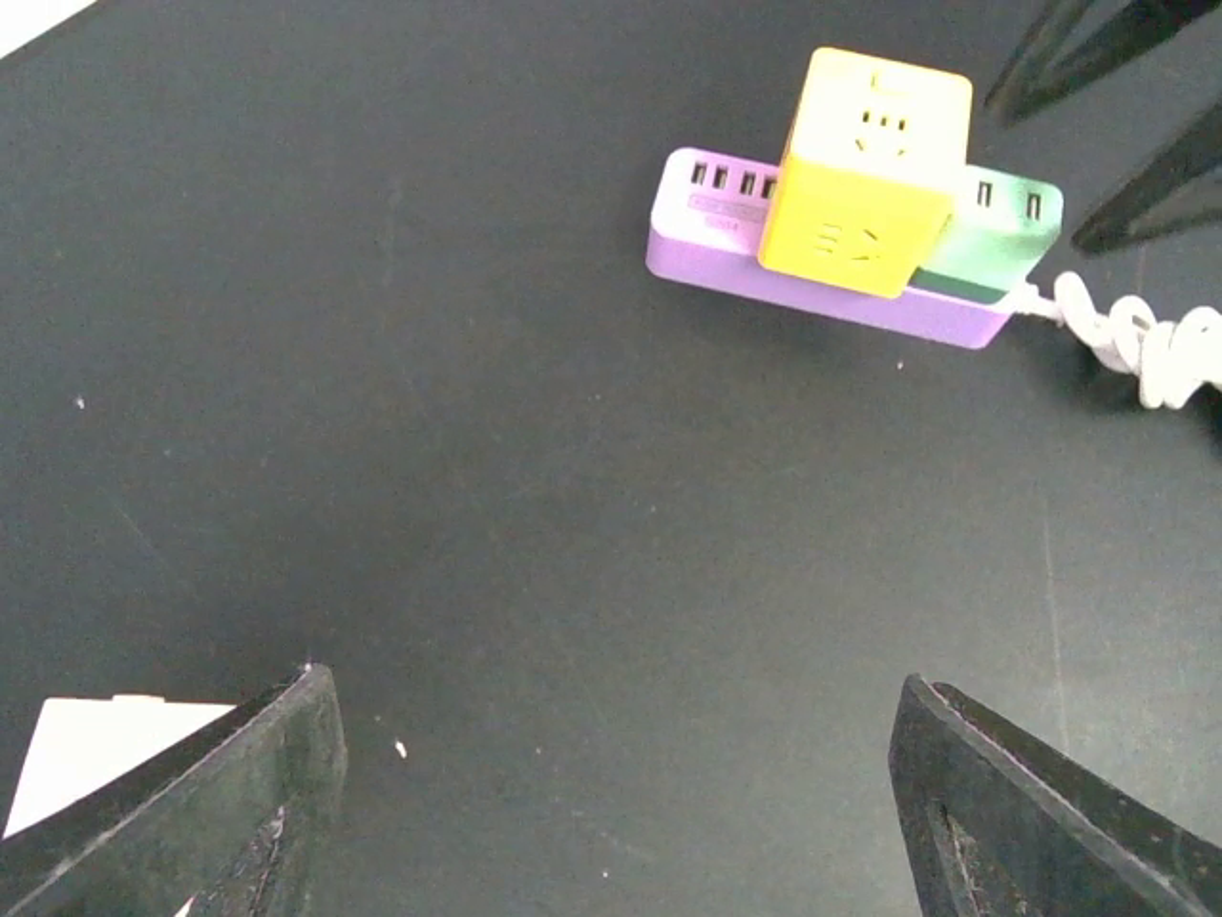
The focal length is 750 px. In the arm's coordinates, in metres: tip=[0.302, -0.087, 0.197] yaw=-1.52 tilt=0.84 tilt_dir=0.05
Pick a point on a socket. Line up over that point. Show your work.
Socket: pixel (707, 230)
Where the gripper would land: (620, 756)
Offset right in the picture ≈ 0.035 m
Offset up in the picture ≈ 0.202 m
Picture right, in the arm's axes = (cos(yaw), sin(yaw)) = (cos(-1.52), sin(-1.52)) = (0.051, -0.999)
Picture up, in the arm's axes = (-sin(yaw), cos(yaw)) = (0.999, 0.051)
Move = offset right · picture right + offset up · picture up = 0.035 · (0.051, -0.999) + 0.202 · (0.999, 0.051) = (0.204, -0.025) m
Target = tip + move = (0.302, -0.087) + (0.204, -0.025) = (0.506, -0.112) m
Length of the move = √(0.204² + (-0.025)²) = 0.206 m
Lined up before the move (within 0.02 m)? 0.206 ≥ 0.02, so no
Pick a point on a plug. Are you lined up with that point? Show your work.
Plug: pixel (875, 148)
Where the gripper would land: (620, 756)
Offset right in the picture ≈ 0.086 m
Offset up in the picture ≈ 0.190 m
Picture right, in the arm's axes = (cos(yaw), sin(yaw)) = (cos(-1.52), sin(-1.52)) = (0.051, -0.999)
Picture up, in the arm's axes = (-sin(yaw), cos(yaw)) = (0.999, 0.051)
Move = offset right · picture right + offset up · picture up = 0.086 · (0.051, -0.999) + 0.190 · (0.999, 0.051) = (0.194, -0.076) m
Target = tip + move = (0.302, -0.087) + (0.194, -0.076) = (0.496, -0.163) m
Length of the move = √(0.194² + (-0.076)²) = 0.208 m
Lined up (within 0.02 m)? 0.208 ≥ 0.02, so no
